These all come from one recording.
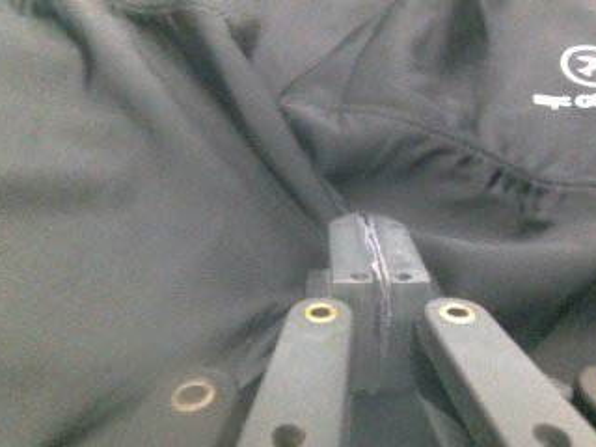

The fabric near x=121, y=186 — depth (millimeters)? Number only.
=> 126
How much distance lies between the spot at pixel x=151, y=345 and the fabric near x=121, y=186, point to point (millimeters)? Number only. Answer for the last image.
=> 52
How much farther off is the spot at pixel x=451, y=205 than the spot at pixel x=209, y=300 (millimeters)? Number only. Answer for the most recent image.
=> 29
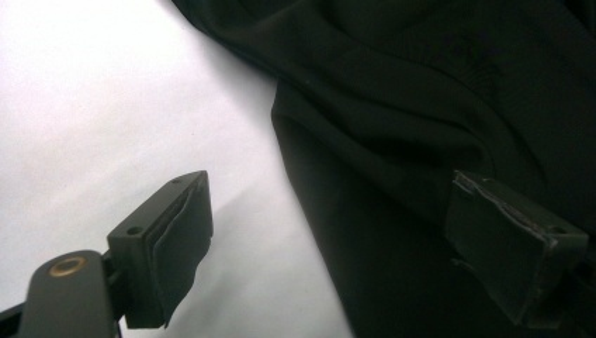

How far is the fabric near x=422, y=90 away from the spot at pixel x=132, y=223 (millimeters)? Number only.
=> 135
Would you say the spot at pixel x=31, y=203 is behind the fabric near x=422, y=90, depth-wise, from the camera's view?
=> no
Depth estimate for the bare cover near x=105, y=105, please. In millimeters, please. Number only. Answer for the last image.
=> 131
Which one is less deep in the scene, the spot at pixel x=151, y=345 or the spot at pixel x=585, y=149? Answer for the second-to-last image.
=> spot at pixel x=151, y=345
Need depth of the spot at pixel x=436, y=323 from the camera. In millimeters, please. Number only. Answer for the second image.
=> 95
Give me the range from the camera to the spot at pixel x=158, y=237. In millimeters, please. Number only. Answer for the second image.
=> 63
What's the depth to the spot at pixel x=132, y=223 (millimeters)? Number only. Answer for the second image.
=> 63
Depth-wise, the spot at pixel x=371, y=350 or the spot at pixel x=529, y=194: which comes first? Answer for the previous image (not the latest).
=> spot at pixel x=371, y=350
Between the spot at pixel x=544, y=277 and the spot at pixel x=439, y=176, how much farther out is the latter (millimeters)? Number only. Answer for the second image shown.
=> 58
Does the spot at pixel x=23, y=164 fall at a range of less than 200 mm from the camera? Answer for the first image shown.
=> yes
